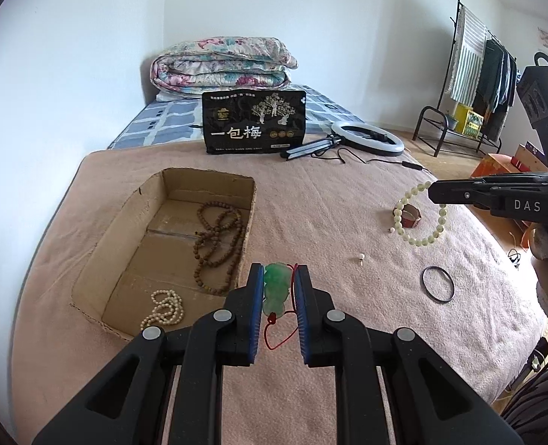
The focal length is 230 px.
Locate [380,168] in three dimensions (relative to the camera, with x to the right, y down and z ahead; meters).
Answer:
(0.277, -0.138, 0.544)

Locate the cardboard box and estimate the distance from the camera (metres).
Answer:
(119, 253), 0.254 metres

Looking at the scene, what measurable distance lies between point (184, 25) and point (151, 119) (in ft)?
2.980

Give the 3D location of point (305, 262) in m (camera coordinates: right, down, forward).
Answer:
(0.042, 0.055, 0.307)

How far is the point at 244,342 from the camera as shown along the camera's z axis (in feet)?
0.232

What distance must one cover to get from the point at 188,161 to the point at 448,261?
0.571 m

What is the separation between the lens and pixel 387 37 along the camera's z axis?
1.279 meters

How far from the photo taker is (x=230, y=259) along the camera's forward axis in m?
0.298

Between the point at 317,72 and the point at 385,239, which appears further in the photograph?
the point at 317,72

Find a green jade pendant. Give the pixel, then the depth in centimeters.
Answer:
(275, 287), 11.7 centimeters

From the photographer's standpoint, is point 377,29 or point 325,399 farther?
point 377,29

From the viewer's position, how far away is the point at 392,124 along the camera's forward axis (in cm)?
189.7

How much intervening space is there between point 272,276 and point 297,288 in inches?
0.75

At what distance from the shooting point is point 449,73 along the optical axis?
1194 mm

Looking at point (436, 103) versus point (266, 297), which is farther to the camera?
point (436, 103)

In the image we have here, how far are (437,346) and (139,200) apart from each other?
1.519 feet

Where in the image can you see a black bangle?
(437, 284)

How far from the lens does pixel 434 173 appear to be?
131.8cm

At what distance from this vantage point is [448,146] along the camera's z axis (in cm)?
182.6

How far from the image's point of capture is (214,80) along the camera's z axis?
3.124 feet
